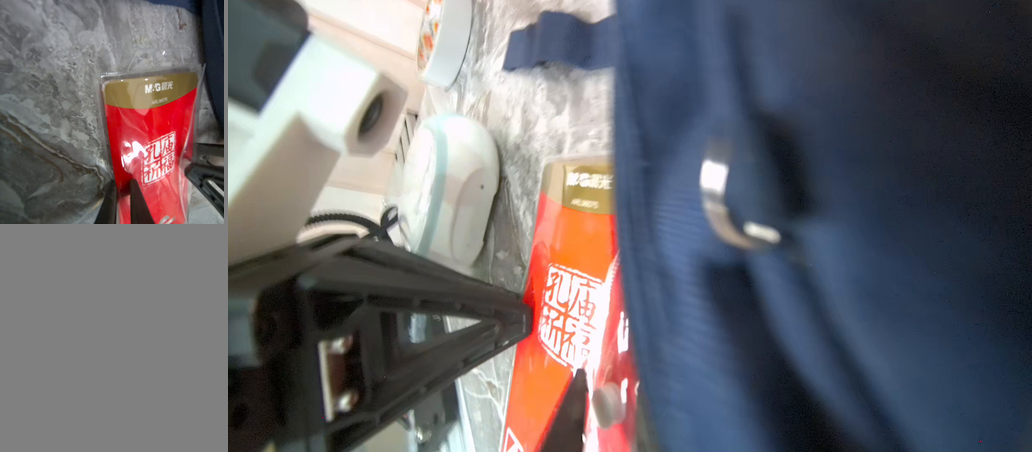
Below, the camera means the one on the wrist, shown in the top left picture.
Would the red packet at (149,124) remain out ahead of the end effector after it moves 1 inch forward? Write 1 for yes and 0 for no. 0
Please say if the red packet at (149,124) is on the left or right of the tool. right
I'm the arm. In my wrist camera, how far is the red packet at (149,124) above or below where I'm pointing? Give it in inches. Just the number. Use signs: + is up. 1.7
